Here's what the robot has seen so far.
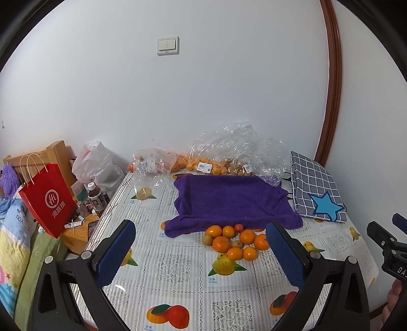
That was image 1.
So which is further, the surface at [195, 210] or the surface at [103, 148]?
surface at [103, 148]
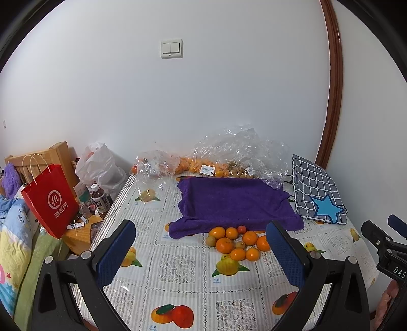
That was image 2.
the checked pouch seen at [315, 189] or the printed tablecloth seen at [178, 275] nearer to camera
printed tablecloth
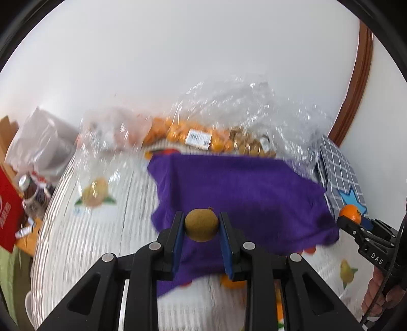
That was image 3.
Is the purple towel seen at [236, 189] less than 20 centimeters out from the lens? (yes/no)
no
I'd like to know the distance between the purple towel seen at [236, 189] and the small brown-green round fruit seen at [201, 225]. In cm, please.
21.0
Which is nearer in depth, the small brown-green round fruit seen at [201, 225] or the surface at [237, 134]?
small brown-green round fruit seen at [201, 225]
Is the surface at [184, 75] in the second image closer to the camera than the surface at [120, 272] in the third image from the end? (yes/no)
no
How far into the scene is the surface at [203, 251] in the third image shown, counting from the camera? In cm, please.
20.4
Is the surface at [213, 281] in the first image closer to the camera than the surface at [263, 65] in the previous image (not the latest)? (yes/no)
yes
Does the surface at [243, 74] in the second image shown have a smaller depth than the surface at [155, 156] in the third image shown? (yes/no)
no
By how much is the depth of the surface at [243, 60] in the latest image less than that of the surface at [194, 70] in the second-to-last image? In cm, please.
19.9
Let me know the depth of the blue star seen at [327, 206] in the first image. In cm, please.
42.7
